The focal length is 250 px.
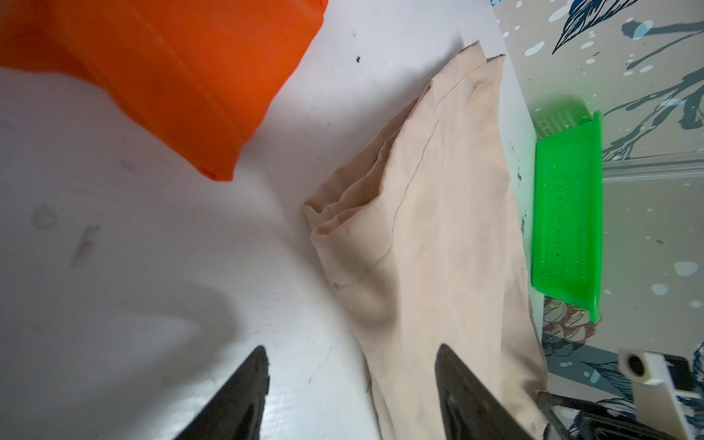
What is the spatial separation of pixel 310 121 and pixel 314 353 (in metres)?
0.11

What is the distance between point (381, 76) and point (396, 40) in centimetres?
3.4

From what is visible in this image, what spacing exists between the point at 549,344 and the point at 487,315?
0.60 m

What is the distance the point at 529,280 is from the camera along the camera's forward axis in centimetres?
51.4

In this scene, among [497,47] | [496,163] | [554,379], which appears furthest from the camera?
[554,379]

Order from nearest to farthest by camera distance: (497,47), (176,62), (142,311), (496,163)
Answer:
(176,62)
(142,311)
(496,163)
(497,47)

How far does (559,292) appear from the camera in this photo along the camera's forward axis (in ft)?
1.55

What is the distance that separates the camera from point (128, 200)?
0.08 meters

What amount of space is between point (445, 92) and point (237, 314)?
206 millimetres

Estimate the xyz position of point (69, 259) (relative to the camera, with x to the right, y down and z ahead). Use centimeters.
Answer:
(-8.0, 1.2, 7.0)

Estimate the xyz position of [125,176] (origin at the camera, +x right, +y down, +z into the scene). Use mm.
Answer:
(-71, -11, 78)

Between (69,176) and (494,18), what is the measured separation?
448mm

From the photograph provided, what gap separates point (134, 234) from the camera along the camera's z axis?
8.0 centimetres

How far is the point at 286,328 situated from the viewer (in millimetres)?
119

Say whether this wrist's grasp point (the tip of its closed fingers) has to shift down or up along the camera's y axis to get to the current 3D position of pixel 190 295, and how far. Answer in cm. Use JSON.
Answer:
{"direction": "up", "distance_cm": 2.3}

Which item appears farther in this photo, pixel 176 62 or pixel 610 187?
pixel 610 187

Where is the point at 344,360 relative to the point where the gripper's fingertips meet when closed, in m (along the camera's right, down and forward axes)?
(-0.003, 0.029, 0.051)

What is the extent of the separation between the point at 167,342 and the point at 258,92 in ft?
0.28

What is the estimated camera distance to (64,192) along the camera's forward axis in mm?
69

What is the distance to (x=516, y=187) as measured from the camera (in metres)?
0.43

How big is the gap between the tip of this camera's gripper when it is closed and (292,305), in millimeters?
40

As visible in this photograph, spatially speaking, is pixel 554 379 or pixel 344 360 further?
pixel 554 379

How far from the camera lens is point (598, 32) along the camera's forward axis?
0.38 m

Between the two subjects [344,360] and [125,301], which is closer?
[125,301]

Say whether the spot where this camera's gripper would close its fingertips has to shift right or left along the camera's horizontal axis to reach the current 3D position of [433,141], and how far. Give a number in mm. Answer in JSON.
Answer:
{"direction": "right", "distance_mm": 61}

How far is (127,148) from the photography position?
0.08m

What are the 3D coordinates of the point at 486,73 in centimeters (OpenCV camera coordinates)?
(13.8, -13.5, 25.2)
